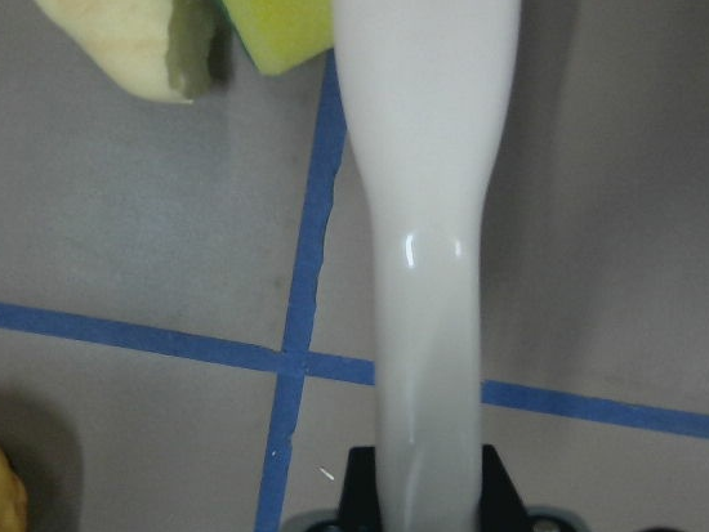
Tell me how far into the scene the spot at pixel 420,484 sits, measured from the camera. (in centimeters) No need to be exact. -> Somewhere near 13 centimeters.
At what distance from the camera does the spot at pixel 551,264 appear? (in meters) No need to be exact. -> The camera is 0.20 meters from the spot at pixel 551,264.
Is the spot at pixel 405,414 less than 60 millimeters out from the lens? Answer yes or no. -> no
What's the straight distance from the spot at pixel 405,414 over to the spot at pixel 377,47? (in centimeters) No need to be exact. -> That's roughly 8 centimeters.
